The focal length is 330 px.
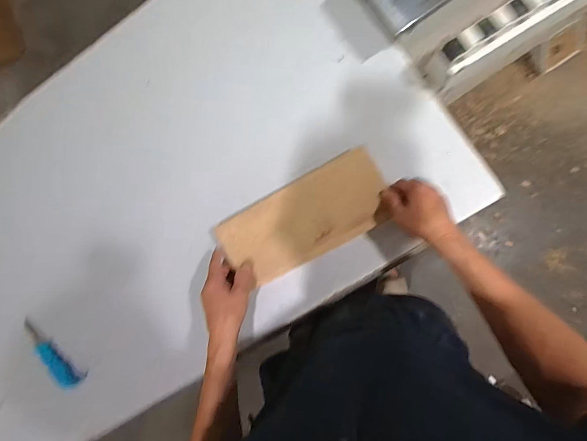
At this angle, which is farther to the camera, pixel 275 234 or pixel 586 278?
pixel 586 278

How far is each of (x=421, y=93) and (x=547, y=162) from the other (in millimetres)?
1154

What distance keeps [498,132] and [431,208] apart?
122.4cm

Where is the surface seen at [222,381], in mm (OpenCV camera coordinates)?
(-101, 229, 476)

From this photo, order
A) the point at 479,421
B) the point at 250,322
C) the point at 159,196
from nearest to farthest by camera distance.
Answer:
1. the point at 479,421
2. the point at 250,322
3. the point at 159,196

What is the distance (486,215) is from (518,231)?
0.451 feet

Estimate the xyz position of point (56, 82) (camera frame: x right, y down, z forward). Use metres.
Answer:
(-0.515, -0.300, 0.726)

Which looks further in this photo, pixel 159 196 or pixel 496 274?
pixel 159 196

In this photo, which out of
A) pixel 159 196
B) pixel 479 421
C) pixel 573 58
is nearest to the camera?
pixel 479 421

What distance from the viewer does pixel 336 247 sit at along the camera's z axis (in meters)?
0.576

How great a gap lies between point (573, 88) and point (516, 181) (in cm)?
41.2

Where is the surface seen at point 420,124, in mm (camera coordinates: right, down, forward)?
(221, -168, 584)

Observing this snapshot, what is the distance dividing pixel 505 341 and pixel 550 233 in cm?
126.8

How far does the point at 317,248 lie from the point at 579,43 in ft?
4.871

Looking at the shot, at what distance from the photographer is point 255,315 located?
61.2 cm

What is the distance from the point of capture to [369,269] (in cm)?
58.7

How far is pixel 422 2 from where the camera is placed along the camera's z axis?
1.752ft

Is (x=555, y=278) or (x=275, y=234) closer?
(x=275, y=234)

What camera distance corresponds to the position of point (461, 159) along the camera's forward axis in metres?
0.549

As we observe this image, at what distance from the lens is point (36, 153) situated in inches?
29.90

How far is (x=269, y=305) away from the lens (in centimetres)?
60.0

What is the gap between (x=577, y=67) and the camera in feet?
4.264

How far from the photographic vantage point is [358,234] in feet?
1.862
